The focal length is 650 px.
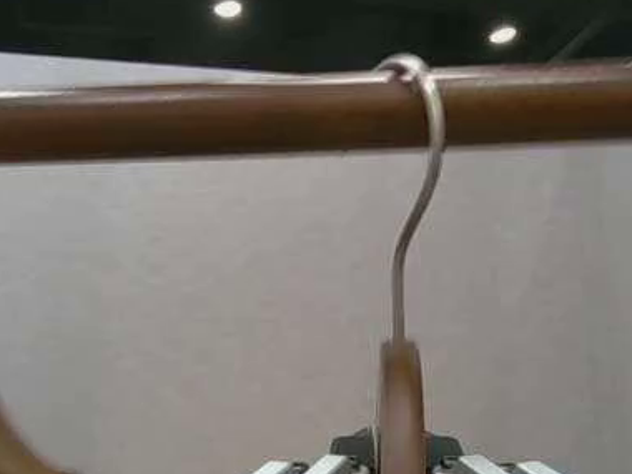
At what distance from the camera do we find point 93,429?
2.397 ft

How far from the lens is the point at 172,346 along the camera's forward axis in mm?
758

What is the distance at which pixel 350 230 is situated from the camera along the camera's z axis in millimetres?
804

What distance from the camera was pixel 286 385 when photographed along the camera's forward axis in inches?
30.00

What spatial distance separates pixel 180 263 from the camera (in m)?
0.78

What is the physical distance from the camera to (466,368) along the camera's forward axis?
0.80m

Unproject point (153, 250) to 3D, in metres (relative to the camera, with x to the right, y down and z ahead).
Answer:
(-0.187, 0.017, 0.778)

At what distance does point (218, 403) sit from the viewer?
2.471 ft

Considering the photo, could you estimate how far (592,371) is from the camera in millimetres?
810

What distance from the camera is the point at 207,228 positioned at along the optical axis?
0.79 m
